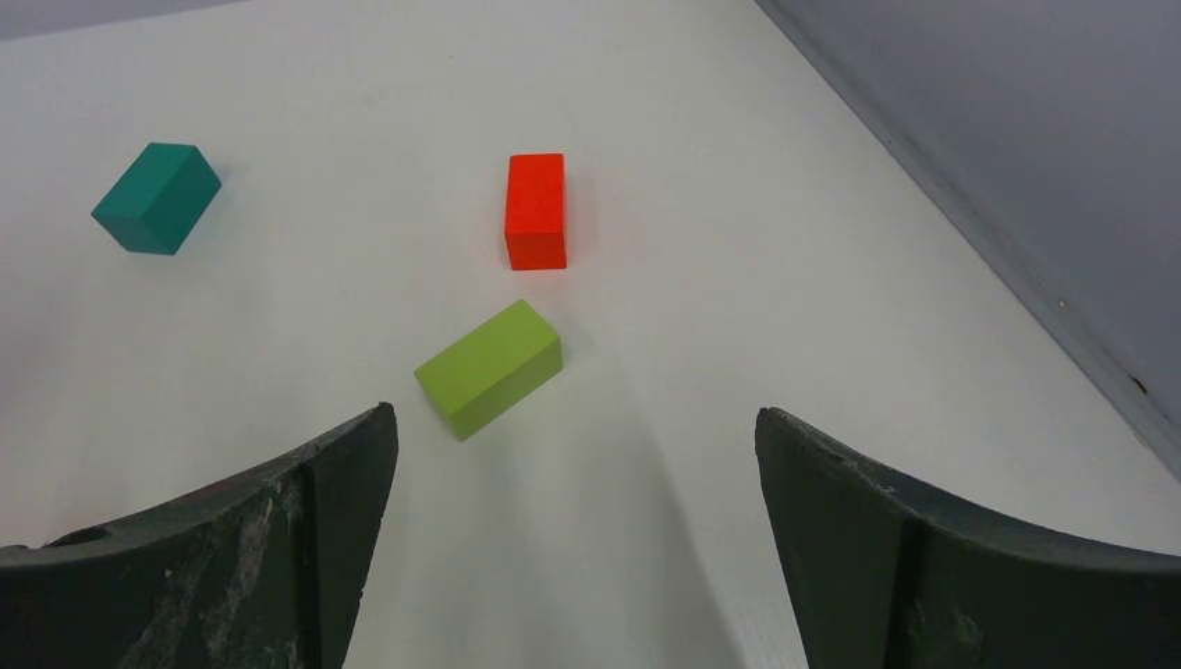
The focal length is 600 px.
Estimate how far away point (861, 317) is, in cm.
25.5
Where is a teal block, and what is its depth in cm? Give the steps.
Pixel: (149, 209)
Edges: (123, 244), (200, 153)
Apparent size = sqrt((200 - 123)^2 + (244 - 153)^2) = 119 px
Physical size ≈ 5.6 cm
Depth = focal length * physical size / apparent size = 600 * 5.6 / 119 = 28.2 cm
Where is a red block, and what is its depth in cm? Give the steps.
Pixel: (535, 212)
Edges: (533, 155), (535, 269)
Apparent size = sqrt((535 - 533)^2 + (269 - 155)^2) = 114 px
Physical size ≈ 5.4 cm
Depth = focal length * physical size / apparent size = 600 * 5.4 / 114 = 28.4 cm
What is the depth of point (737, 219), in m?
0.288
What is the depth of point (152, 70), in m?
0.373
